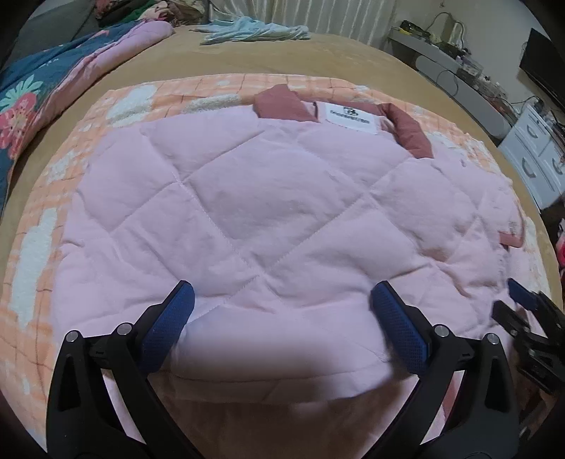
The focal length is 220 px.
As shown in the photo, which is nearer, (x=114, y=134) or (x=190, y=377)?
(x=190, y=377)

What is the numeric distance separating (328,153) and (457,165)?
0.863 ft

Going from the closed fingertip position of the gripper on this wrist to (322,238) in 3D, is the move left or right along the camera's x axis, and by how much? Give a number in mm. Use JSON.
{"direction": "right", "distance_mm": 21}

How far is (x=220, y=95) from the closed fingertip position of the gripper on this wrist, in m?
0.28

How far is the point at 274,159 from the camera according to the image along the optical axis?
0.12m

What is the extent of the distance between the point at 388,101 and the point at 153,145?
1.353 feet

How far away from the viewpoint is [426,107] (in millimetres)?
430

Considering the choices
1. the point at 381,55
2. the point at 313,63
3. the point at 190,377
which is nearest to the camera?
the point at 190,377

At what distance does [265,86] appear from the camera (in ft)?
1.03

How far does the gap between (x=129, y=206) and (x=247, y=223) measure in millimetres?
71

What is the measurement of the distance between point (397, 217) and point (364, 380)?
0.300 ft

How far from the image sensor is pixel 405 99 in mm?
421

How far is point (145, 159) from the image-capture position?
0.382ft

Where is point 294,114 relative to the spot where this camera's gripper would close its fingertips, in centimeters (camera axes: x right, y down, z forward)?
(1.3, -15.2, 7.9)

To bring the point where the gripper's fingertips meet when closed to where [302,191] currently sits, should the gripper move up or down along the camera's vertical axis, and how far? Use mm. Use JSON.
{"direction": "up", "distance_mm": 53}

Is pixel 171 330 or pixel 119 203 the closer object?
pixel 171 330

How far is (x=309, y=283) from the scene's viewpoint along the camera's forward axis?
0.10 metres

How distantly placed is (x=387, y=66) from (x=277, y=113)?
828 millimetres

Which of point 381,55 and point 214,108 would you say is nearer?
point 214,108

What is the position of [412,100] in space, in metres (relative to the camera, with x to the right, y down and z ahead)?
(0.350, -0.332, 0.432)

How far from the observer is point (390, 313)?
0.08 metres

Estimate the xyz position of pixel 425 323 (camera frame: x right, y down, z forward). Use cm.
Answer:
(5.6, 3.9, 6.5)

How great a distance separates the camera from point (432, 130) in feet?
1.06

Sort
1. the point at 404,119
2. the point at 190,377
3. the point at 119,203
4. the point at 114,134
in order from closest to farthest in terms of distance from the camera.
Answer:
the point at 190,377 < the point at 119,203 < the point at 114,134 < the point at 404,119

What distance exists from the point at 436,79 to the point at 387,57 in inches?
33.70

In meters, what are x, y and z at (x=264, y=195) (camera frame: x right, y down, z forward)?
(-0.009, -0.016, 0.113)

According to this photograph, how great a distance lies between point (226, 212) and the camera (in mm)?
110
